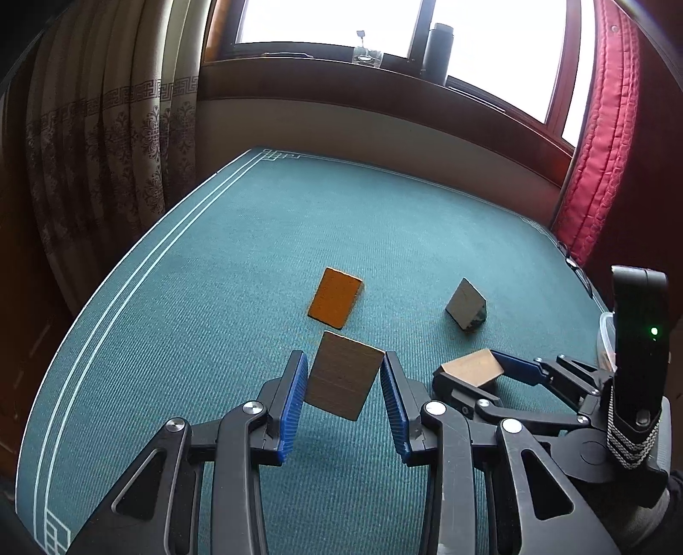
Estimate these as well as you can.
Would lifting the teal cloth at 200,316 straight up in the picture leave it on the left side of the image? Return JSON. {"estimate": "yes"}
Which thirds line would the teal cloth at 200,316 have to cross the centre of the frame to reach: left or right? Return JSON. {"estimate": "right"}
